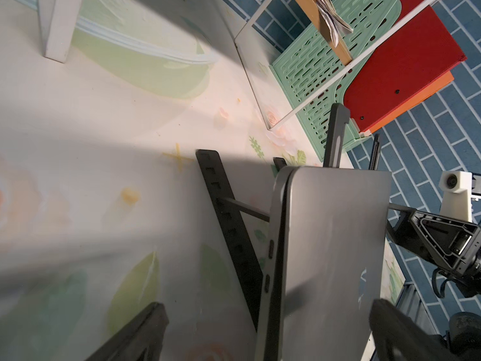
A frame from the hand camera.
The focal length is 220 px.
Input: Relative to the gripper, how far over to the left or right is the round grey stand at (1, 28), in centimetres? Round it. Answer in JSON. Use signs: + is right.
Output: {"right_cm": null}
